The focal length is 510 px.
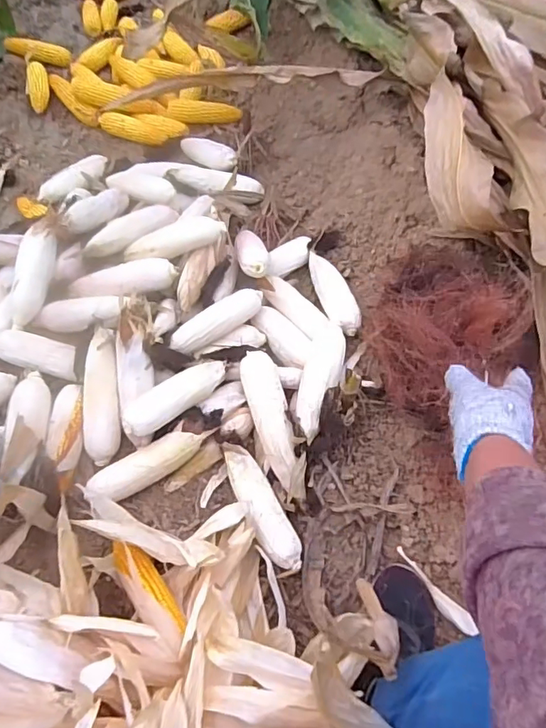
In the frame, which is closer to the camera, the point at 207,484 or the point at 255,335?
the point at 207,484

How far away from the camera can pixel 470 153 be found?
76.2 centimetres

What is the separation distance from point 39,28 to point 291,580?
170.2cm

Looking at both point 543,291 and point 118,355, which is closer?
point 543,291

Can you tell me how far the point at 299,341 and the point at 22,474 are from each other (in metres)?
0.498

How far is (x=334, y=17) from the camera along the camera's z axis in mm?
1206

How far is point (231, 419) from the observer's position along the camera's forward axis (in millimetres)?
834

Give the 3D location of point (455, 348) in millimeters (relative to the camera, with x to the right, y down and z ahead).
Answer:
(277, -24, 770)

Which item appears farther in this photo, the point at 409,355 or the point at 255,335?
the point at 255,335

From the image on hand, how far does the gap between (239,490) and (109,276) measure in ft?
1.547

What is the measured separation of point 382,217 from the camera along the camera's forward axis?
102.0 cm

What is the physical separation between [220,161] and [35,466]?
0.765 metres

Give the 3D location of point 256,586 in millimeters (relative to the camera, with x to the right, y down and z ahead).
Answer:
(-24, 318, 722)

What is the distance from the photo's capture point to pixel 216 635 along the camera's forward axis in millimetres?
593

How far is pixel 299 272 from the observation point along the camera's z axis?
1.030 m

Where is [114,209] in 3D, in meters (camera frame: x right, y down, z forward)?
(-0.324, -0.316, 1.036)

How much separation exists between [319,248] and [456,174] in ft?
1.103

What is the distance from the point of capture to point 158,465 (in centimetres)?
78.9

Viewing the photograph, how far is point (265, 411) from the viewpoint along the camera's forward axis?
2.645 ft

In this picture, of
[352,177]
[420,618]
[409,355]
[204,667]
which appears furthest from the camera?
[352,177]

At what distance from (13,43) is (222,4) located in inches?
24.29

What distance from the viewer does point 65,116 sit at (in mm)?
1325

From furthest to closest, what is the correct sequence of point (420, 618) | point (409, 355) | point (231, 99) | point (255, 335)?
point (231, 99)
point (255, 335)
point (409, 355)
point (420, 618)
